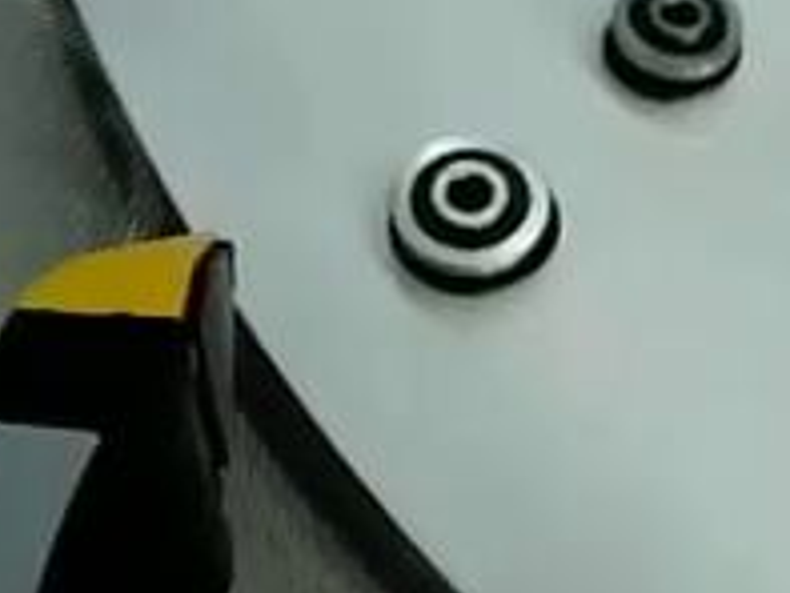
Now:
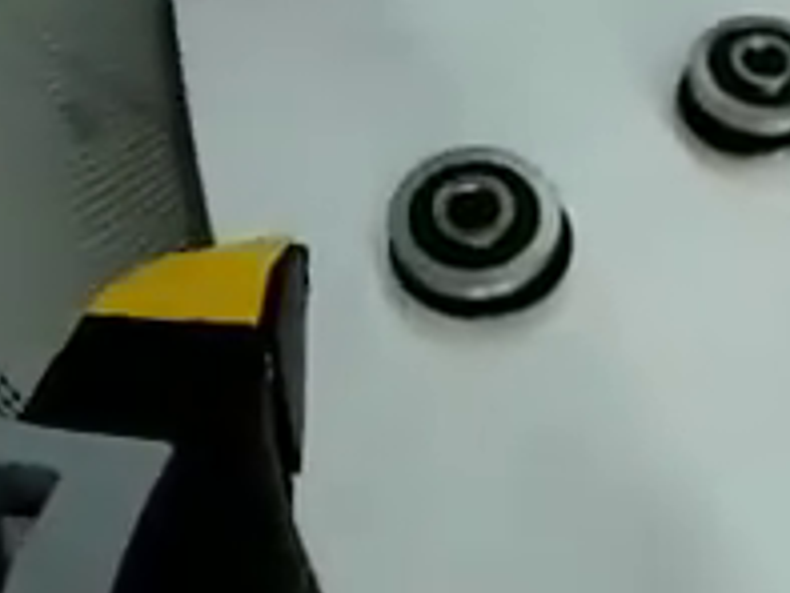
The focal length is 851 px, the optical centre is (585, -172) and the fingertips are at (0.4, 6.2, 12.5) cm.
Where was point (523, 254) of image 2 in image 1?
[520, 229]
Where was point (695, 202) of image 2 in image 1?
[641, 151]
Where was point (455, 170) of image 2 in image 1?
[445, 159]
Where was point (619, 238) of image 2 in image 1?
[587, 196]
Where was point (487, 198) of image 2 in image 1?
[479, 182]
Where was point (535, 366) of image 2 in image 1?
[545, 335]
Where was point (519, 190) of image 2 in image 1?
[507, 171]
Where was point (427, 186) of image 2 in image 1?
[422, 176]
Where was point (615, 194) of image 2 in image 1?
[571, 156]
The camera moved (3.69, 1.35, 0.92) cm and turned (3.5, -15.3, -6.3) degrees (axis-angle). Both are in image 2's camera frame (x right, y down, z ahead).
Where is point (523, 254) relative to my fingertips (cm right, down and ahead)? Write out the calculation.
Match in image 1: (520, 229)
Lens distortion: large, but it has little effect on this depth
With the camera's turn undone = (520, 229) rotated by (-3.5, 15.3, 6.3) degrees = (702, 301)
Shift in x = 702 − 523 = 179 px
Pixels from centre = 702 − 585 = 117 px
Depth = (focal length × move right − pixels from centre × move ahead) / shift = (851 × 3.69 − 117 × 0.92) / 179 = (3140.19 − 107.64) / 179 = 3032.55 / 179 = 16.9 cm
Right of the camera ≈ -1.4 cm
Down from the camera ≈ 9.3 cm
Offset = (right, down, depth) − fingertips = (-1.4, 9.3, 16.9) − (0.4, 6.2, 12.5) = (-1.8, 3.1, 4.4) cm
Is that point where the fingertips would close? no
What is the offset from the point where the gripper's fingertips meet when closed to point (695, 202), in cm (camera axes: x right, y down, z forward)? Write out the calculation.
Match in image 1: (641, 151)
Lens distortion: large, but it has little effect on this depth
With the camera's turn undone = (641, 151) rotated by (-3.5, 15.3, 6.3) degrees = (841, 248)
Shift in x = 841 − 695 = 146 px
Pixels from centre = 841 − 585 = 256 px
Depth = (focal length × move right − pixels from centre × move ahead) / shift = (851 × 3.69 − 256 × 0.92) / 146 = (3140.19 − 235.52) / 146 = 2904.67 / 146 = 19.9 cm
Right of the camera ≈ 2.8 cm
Down from the camera ≈ 9.4 cm
Offset = (right, down, depth) − fingertips = (2.8, 9.4, 19.9) − (0.4, 6.2, 12.5) = (2.4, 3.2, 7.4) cm
Is that point where the fingertips would close? no
